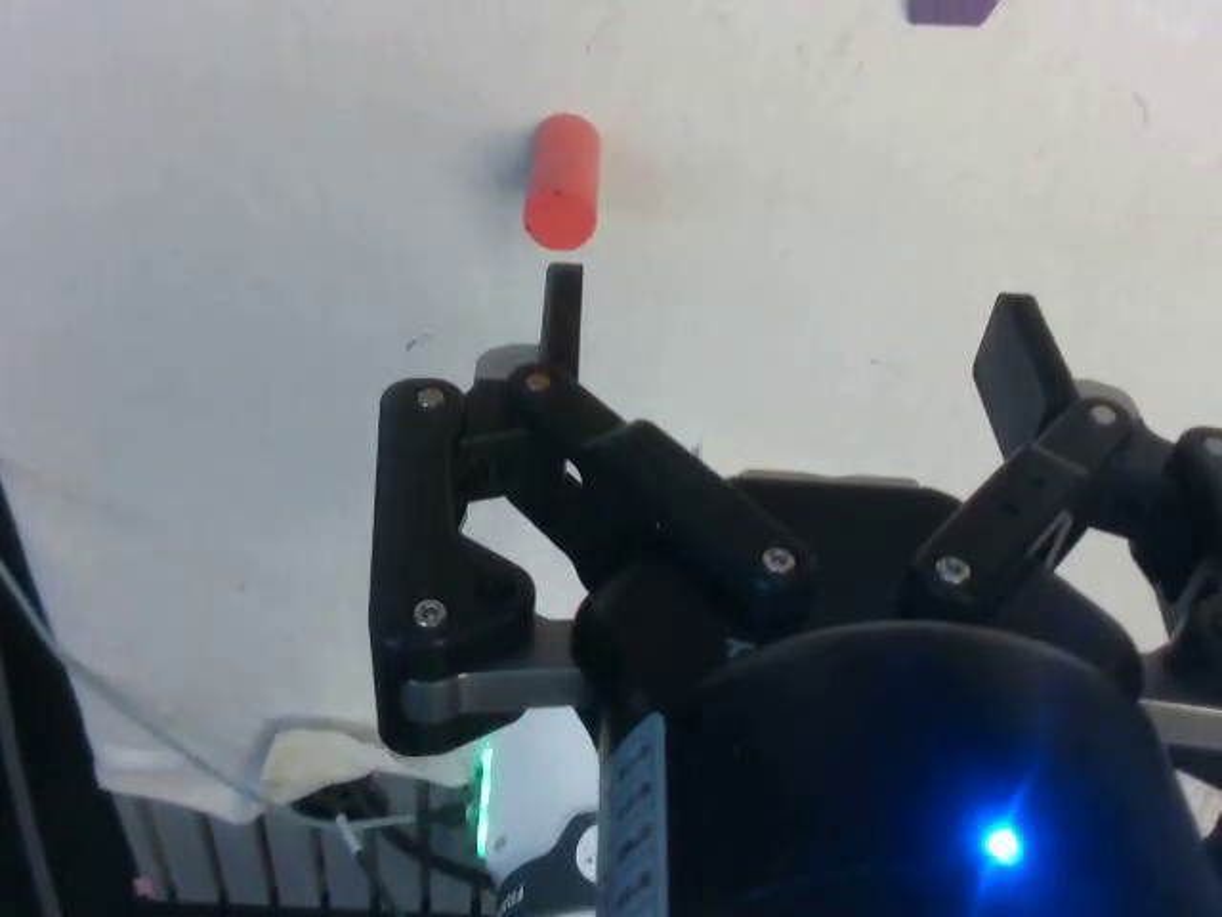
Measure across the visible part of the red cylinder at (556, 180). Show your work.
Actual size ~ 2.6 cm
Edge pixels: (529, 179), (596, 183)
Apparent size = sqrt((596 - 529)**2 + (183 - 179)**2) = 67 px
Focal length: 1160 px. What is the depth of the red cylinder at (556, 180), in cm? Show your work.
Distance = focal length * actual size / apparent size = 1160 * 2.6 / 67 = 45.0 cm
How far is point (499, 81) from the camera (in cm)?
48.0
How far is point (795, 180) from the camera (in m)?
0.509
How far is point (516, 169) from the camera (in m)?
0.506
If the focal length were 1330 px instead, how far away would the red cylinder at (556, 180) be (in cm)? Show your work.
Distance = focal length * actual size / apparent size = 1330 * 2.6 / 67 = 51.6 cm
